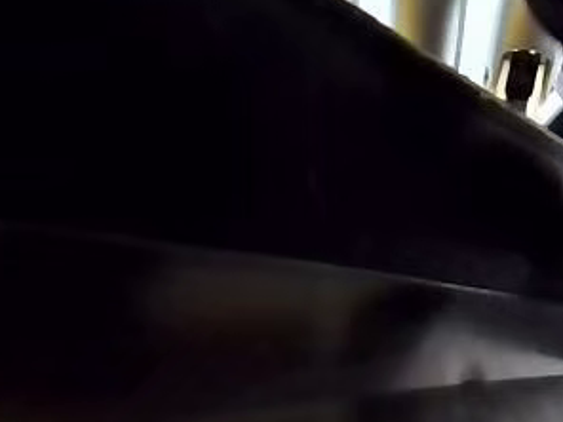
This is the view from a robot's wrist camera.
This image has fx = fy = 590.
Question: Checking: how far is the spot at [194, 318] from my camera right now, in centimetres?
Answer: approx. 8.3 centimetres

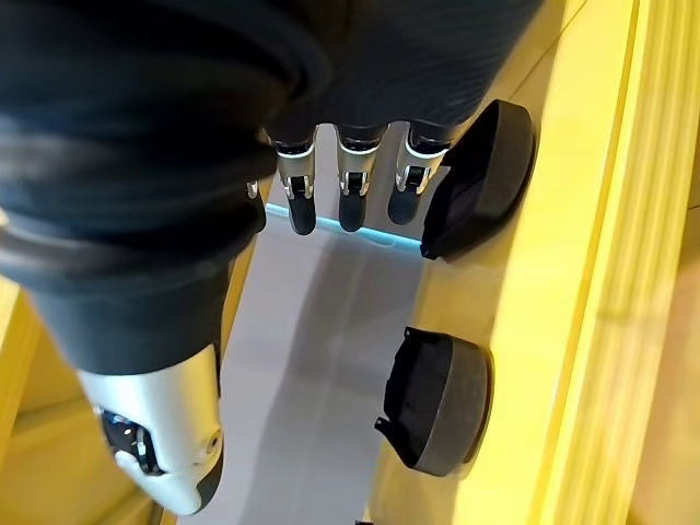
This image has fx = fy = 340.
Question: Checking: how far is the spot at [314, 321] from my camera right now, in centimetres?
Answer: approx. 76.7 centimetres

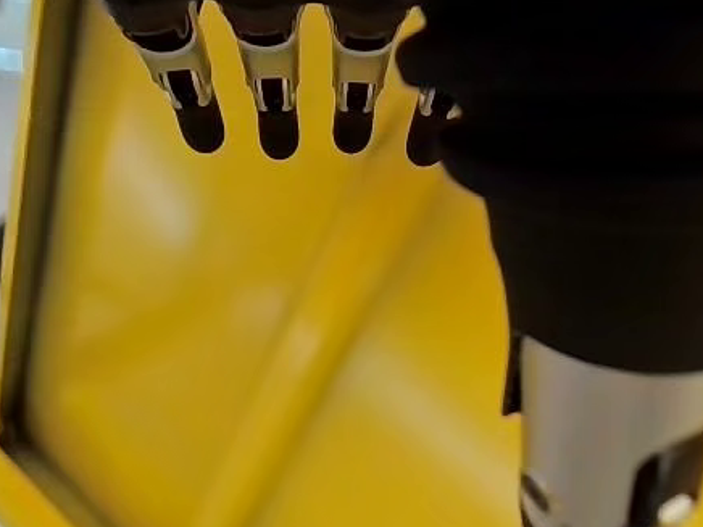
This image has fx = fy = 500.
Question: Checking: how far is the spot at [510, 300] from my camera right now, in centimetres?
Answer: approx. 6.8 centimetres

